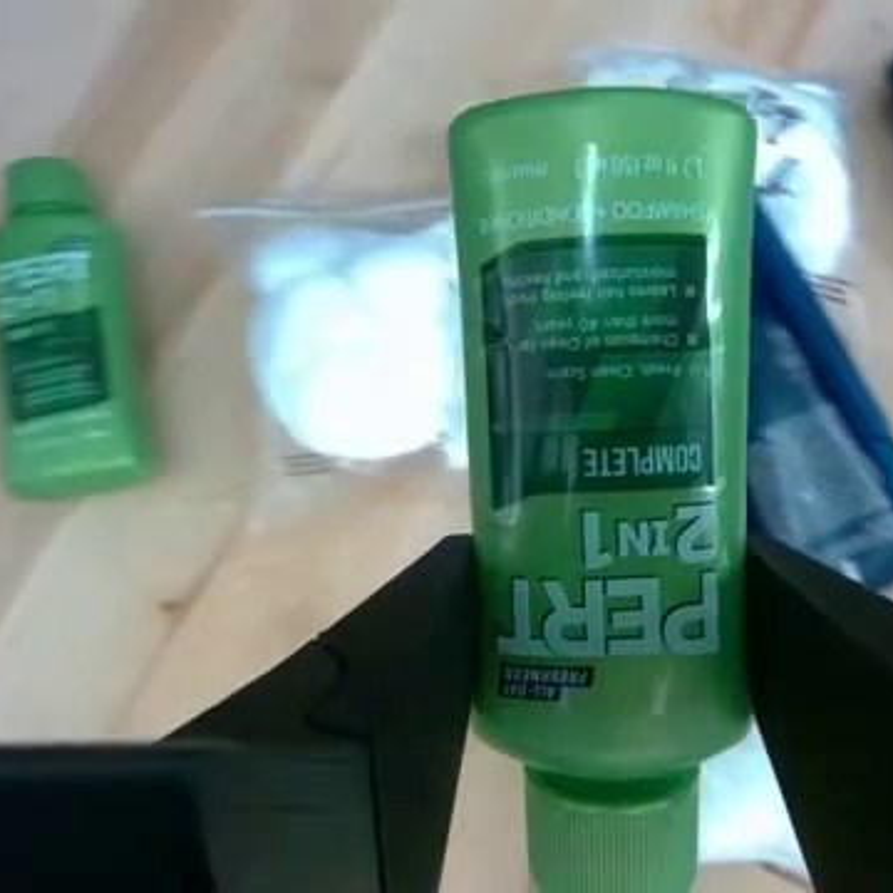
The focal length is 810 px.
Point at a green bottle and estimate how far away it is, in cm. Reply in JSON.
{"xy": [606, 425], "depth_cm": 8.5}
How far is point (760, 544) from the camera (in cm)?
9.9
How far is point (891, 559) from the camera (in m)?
0.23
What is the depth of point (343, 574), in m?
0.23
